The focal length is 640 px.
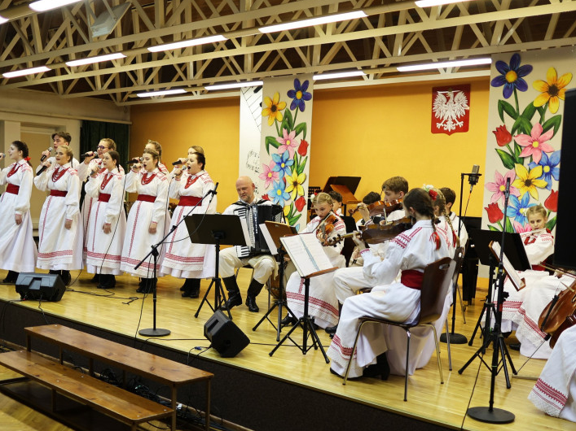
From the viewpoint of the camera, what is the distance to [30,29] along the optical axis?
1134 cm

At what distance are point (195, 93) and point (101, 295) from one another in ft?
20.5

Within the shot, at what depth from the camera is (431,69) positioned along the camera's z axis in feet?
31.5

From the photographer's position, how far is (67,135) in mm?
7286

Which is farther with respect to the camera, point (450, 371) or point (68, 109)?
point (68, 109)

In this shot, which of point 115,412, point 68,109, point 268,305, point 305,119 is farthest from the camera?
point 68,109

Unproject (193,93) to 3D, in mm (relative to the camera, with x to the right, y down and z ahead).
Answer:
(-1801, -2317, 12303)

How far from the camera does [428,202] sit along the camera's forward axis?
12.9ft

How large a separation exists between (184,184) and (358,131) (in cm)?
476

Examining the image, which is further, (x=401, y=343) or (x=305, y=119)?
(x=305, y=119)

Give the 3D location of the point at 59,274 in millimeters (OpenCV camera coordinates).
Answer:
(-2447, 632, 6821)

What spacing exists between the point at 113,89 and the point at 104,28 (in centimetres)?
439

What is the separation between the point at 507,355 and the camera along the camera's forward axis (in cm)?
430

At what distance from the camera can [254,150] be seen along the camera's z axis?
1088cm

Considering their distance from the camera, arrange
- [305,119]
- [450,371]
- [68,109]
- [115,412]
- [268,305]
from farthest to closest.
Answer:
[68,109] > [305,119] > [268,305] > [450,371] > [115,412]

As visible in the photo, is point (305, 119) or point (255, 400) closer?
point (255, 400)

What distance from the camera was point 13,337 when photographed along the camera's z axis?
20.1 ft

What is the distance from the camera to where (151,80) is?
1229 centimetres

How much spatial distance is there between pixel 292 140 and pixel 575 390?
686cm

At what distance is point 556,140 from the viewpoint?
7.33m

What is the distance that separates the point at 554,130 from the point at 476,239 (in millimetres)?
3404

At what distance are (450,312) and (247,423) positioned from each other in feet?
11.6

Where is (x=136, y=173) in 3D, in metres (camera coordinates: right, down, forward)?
(-1.70, -0.47, 7.22)
